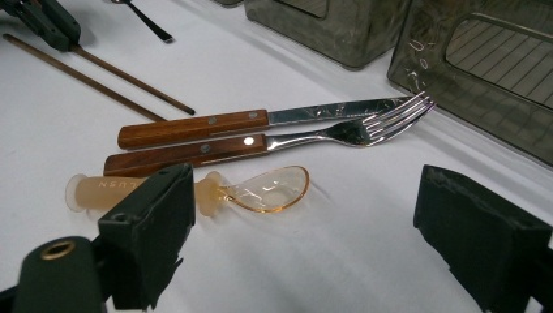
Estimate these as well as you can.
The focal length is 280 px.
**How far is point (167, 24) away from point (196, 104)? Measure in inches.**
5.9

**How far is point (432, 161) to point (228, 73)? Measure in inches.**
6.5

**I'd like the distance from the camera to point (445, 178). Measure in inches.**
3.4

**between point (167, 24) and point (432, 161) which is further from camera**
point (167, 24)

